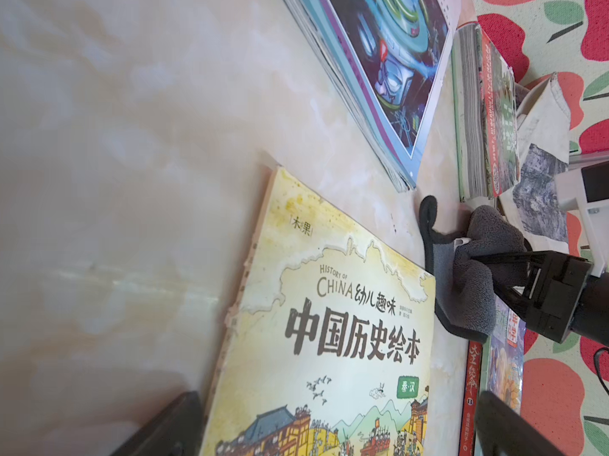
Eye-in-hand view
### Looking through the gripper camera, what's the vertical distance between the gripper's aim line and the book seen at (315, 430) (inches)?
Down: 2.0 in

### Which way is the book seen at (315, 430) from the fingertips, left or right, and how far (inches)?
Left: 0.4 in

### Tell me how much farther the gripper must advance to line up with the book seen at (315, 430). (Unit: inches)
0.9 in

